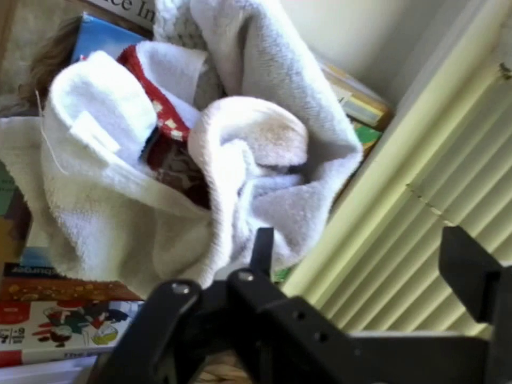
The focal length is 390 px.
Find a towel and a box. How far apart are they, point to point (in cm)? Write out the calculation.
Towel: pixel (275, 148), depth ≈ 25.0 cm
Box: pixel (33, 332), depth ≈ 32.2 cm
Gap across the image ≈ 24.7 cm
Depth gap = 32.2 - 25.0 = 7.2 cm
Straight-line distance = √(gap across the image² + depth gap²) = √(24.7² + 7.2²) = 25.7 cm
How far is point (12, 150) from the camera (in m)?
0.233
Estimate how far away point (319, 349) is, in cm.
8.3
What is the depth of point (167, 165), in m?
0.245
